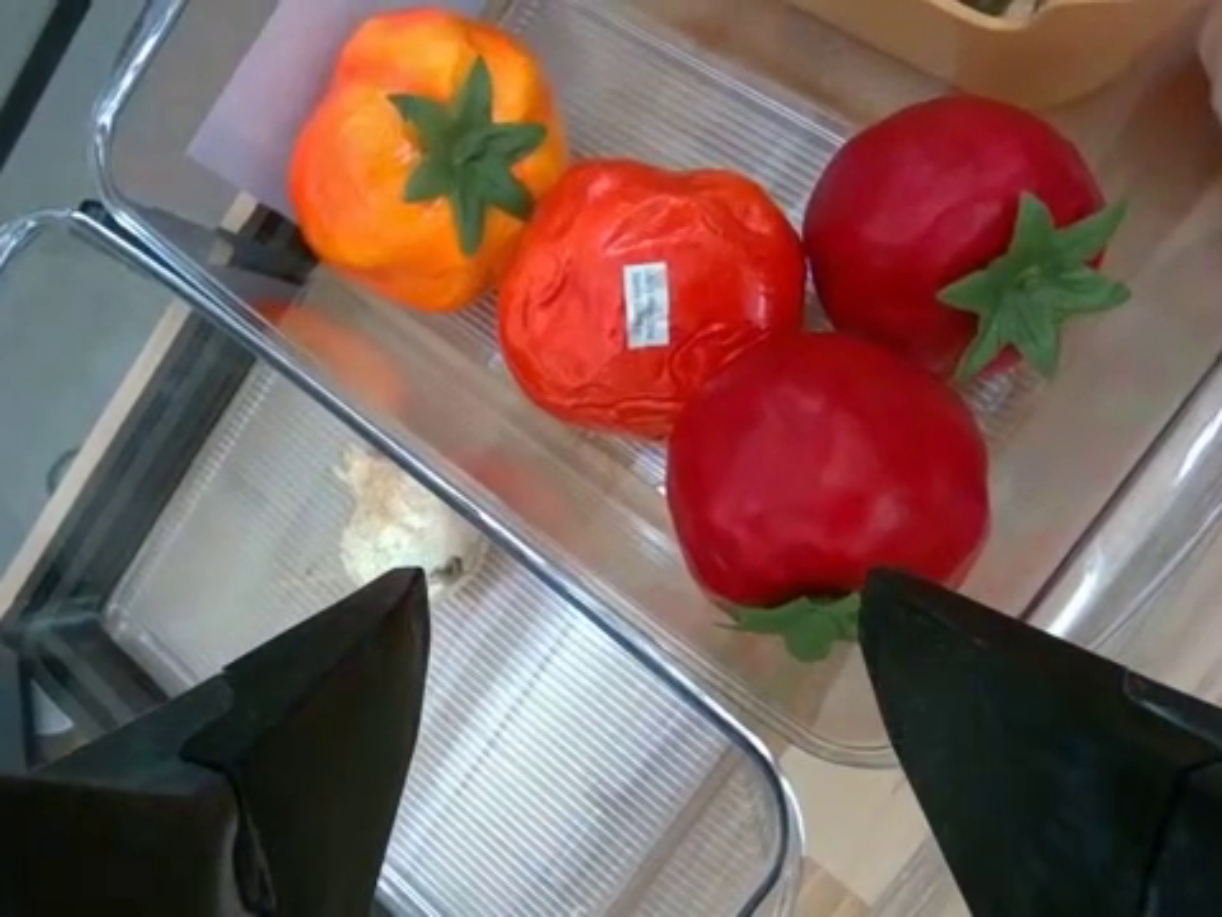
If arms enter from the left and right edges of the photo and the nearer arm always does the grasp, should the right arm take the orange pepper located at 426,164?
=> no
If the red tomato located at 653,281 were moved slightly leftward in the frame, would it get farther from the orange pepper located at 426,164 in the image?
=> no
